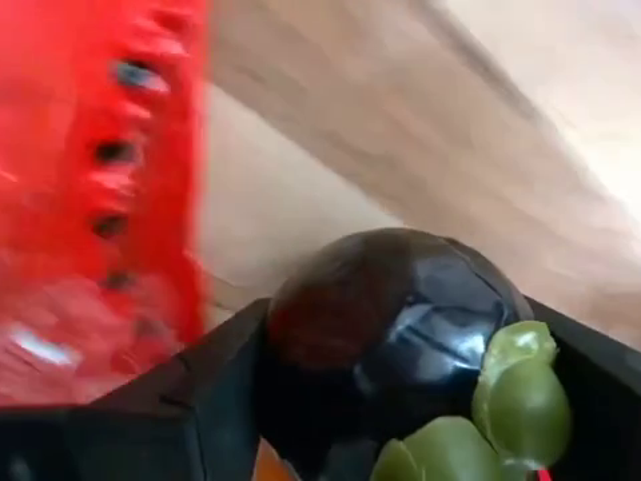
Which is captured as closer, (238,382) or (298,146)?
(238,382)

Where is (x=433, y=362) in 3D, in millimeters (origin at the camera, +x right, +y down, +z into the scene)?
(19, 20, 70)

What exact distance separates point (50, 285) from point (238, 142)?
0.181ft

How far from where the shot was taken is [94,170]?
9.6 centimetres

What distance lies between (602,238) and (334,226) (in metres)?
0.090

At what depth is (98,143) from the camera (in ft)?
0.310

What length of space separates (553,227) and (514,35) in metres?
0.061

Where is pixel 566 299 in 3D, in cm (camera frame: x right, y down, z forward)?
(8.9, 2.1, 14.9)

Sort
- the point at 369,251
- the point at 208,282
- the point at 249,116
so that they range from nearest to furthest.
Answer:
1. the point at 369,251
2. the point at 249,116
3. the point at 208,282

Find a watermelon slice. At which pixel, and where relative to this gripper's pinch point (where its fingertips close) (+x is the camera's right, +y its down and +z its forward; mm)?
[42,201], offset (-80, -27, -9)

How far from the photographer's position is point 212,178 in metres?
0.112

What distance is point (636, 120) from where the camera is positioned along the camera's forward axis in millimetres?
114

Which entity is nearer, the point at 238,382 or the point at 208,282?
the point at 238,382

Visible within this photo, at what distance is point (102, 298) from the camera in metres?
0.108

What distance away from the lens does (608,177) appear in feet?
0.403

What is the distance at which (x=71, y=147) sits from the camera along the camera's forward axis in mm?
95

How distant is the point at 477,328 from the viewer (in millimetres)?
73

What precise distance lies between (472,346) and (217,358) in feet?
0.141
